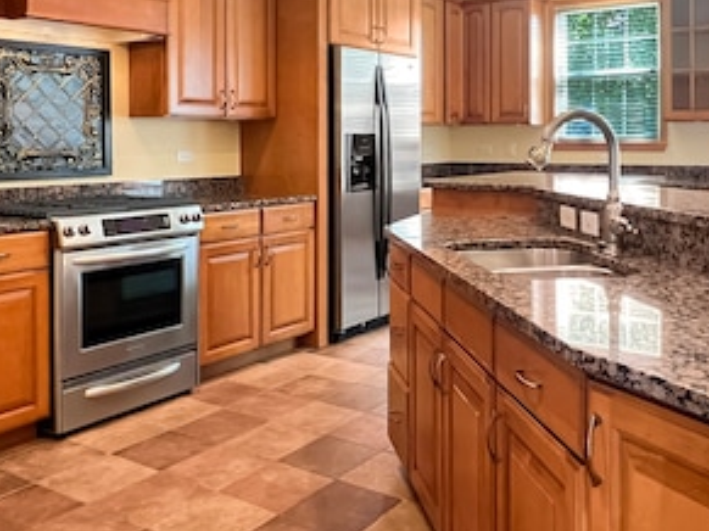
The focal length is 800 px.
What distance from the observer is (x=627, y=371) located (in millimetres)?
1144

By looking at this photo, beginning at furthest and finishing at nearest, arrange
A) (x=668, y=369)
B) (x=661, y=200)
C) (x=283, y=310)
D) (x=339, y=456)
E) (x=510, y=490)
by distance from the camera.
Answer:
(x=283, y=310), (x=339, y=456), (x=661, y=200), (x=510, y=490), (x=668, y=369)

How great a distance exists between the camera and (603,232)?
7.90 feet

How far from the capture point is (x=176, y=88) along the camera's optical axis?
13.8 feet

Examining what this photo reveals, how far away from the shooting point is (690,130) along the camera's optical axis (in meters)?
5.63

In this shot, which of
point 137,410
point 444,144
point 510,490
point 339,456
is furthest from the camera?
point 444,144

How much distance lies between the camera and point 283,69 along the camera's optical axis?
4698 mm

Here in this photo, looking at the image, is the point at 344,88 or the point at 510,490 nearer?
the point at 510,490

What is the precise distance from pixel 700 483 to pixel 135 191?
3.85 meters

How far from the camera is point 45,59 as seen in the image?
397 centimetres

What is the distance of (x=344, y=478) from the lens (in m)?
3.02

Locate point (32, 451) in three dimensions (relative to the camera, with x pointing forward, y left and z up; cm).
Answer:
(345, 128, -74)

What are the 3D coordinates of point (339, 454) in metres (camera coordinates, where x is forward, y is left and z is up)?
(3.26, 0.04, -0.74)

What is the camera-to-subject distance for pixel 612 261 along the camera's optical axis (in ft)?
7.24

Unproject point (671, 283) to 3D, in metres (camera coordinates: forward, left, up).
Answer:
(1.80, -0.74, -0.04)

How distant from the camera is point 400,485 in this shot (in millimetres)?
2943

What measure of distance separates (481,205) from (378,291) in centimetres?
178

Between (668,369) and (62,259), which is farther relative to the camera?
(62,259)

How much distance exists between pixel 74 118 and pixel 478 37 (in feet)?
11.7

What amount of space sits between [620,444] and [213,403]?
2.97 meters

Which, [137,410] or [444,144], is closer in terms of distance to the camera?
[137,410]

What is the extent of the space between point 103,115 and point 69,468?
1885mm

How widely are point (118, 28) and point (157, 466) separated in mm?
2030
